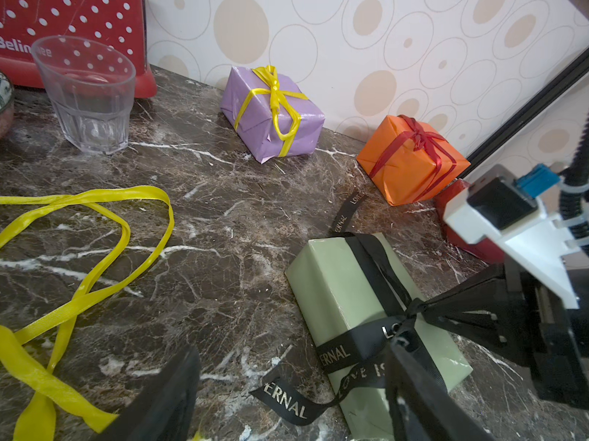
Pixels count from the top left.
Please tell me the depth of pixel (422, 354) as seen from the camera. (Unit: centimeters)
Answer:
23.3 centimetres from the camera.
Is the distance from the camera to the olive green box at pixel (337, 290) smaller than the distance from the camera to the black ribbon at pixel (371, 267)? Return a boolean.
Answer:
true
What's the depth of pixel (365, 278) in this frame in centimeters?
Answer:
It's roughly 27.2 centimetres from the lens.
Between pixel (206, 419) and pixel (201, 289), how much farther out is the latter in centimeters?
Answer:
5.8 centimetres.
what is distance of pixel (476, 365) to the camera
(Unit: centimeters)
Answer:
Approximately 36.0 centimetres.
